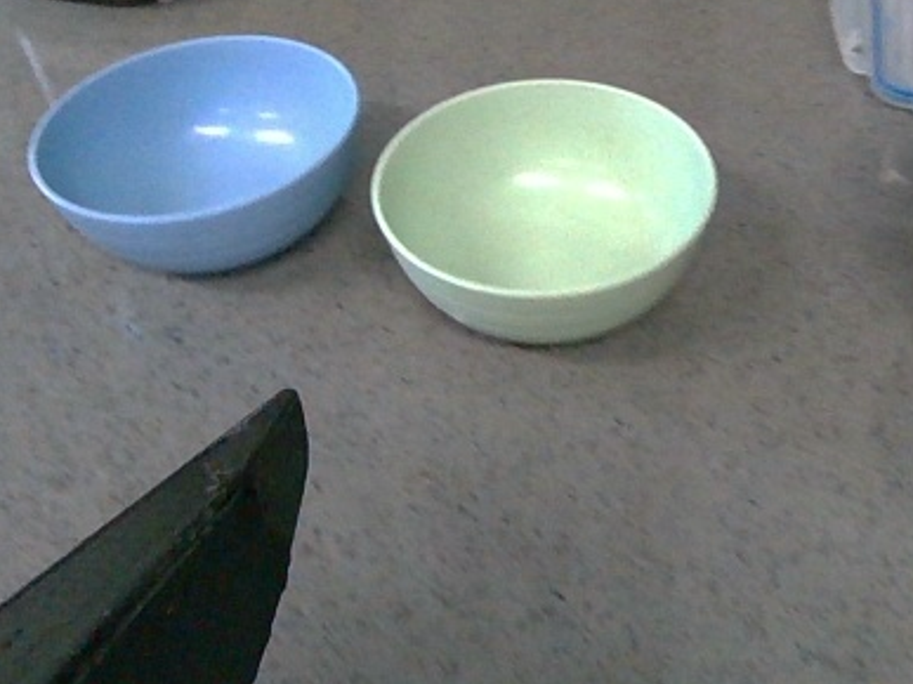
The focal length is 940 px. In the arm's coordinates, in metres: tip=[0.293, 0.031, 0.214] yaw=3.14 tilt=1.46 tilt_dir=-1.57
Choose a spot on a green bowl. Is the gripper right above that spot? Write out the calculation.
Green bowl: at (546, 206)
Going straight down, the gripper lands: below the image
Gap right in the image ≈ -0.032 m
Gap up in the image ≈ 0.266 m
Image right, in the arm's axes = (cos(yaw), sin(yaw)) = (cos(3.14), sin(3.14)) = (-1.000, 0.002)
Image up, in the arm's axes = (-sin(yaw), cos(yaw)) = (-0.002, -1.000)
Move = gap right × image right + gap up × image up = -0.032 × (-1.000, 0.002) + 0.266 × (-0.002, -1.000) = (0.031, -0.266) m
Goal = tip + move = (0.293, 0.031) + (0.031, -0.266) = (0.324, -0.235) m
Distance to move = √(0.031² + (-0.266)²) = 0.268 m
Lined up (within 0.02 m)? 0.268 ≥ 0.02, so no
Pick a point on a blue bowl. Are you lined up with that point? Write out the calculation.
Blue bowl: at (196, 159)
Going straight down, the gripper lands: below the image
Gap right in the image ≈ -0.196 m
Gap up in the image ≈ 0.296 m
Image right, in the arm's axes = (cos(yaw), sin(yaw)) = (cos(3.14), sin(3.14)) = (-1.000, 0.002)
Image up, in the arm's axes = (-sin(yaw), cos(yaw)) = (-0.002, -1.000)
Move = gap right × image right + gap up × image up = -0.196 × (-1.000, 0.002) + 0.296 × (-0.002, -1.000) = (0.195, -0.296) m
Goal = tip + move = (0.293, 0.031) + (0.195, -0.296) = (0.488, -0.265) m
Distance to move = √(0.195² + (-0.296)²) = 0.354 m
Lined up (within 0.02 m)? 0.354 ≥ 0.02, so no
